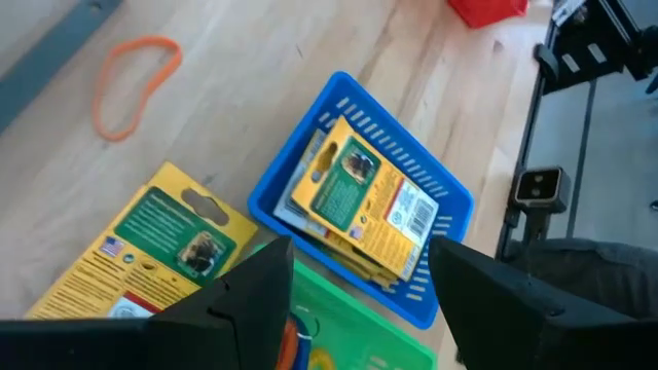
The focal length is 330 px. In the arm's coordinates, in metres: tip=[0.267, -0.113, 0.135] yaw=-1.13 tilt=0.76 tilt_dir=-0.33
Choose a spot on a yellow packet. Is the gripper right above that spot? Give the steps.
Yellow packet: at (355, 193)
Spot straight below the gripper: (241, 247)
Error right in the image ~ 0.072 m
Error up in the image ~ 0.037 m
Image right, in the arm's axes = (cos(yaw), sin(yaw)) = (cos(-1.13), sin(-1.13)) = (0.427, -0.904)
Image up, in the arm's axes = (-sin(yaw), cos(yaw)) = (0.904, 0.427)
Move = error right * image right + error up * image up = 0.072 * (0.427, -0.904) + 0.037 * (0.904, 0.427) = (0.064, -0.049) m
Target = tip + move = (0.267, -0.113) + (0.064, -0.049) = (0.331, -0.162) m
Length of the move = sqrt(0.064**2 + (-0.049)**2) = 0.081 m
Lined up (within 0.02 m)? 0.081 >= 0.02, so no
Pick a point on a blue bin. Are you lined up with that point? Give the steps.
Blue bin: at (343, 99)
Spot straight below the gripper: (241, 247)
Error right in the image ~ 0.056 m
Error up in the image ~ 0.101 m
Image right, in the arm's axes = (cos(yaw), sin(yaw)) = (cos(-1.13), sin(-1.13)) = (0.427, -0.904)
Image up, in the arm's axes = (-sin(yaw), cos(yaw)) = (0.904, 0.427)
Move = error right * image right + error up * image up = 0.056 * (0.427, -0.904) + 0.101 * (0.904, 0.427) = (0.115, -0.007) m
Target = tip + move = (0.267, -0.113) + (0.115, -0.007) = (0.382, -0.120) m
Length of the move = sqrt(0.115**2 + (-0.007)**2) = 0.115 m
Lined up (within 0.02 m)? 0.115 >= 0.02, so no
